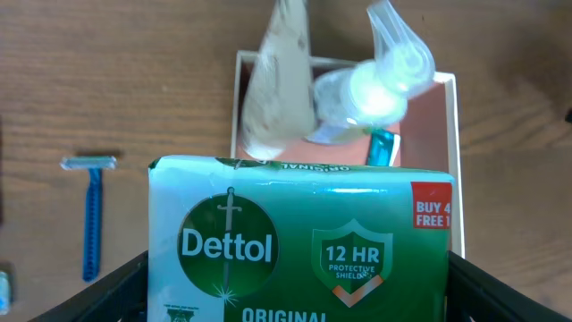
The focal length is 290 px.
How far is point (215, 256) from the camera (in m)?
0.076
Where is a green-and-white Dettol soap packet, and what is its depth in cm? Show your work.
Position in the image: (290, 241)
Endpoints: (149, 238), (447, 242)
Span in the image = √((447 - 149)² + (242 - 238)²) = 298 px
Real span ≈ 8.0 cm
Depth = focal length × real span / span in the image = 290 × 8.0 / 298 = 7.8 cm
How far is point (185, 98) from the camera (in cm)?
30.2
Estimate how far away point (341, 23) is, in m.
0.344
